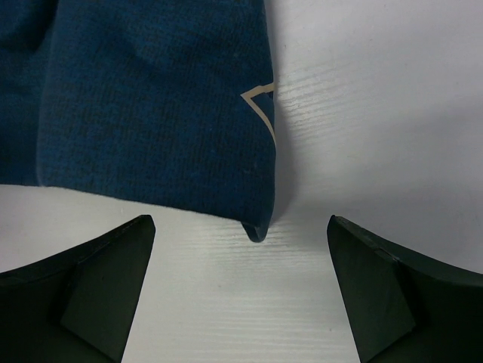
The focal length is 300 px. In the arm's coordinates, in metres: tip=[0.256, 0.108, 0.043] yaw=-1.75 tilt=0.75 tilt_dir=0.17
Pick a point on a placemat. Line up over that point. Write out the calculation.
Placemat: at (152, 106)
Going straight down, the gripper lands at: (238, 222)
Error right in the image ≈ -0.043 m
Error up in the image ≈ 0.057 m
Image right, in the arm's axes = (cos(yaw), sin(yaw)) = (cos(-1.75), sin(-1.75)) = (-0.178, -0.984)
Image up, in the arm's axes = (-sin(yaw), cos(yaw)) = (0.984, -0.178)
Move = error right × image right + error up × image up = -0.043 × (-0.178, -0.984) + 0.057 × (0.984, -0.178) = (0.064, 0.032) m
Goal = tip + move = (0.256, 0.108) + (0.064, 0.032) = (0.320, 0.140) m
Length of the move = √(0.064² + 0.032²) = 0.072 m
Lined up to begin with (within 0.02 m)? 0.072 ≥ 0.02, so no
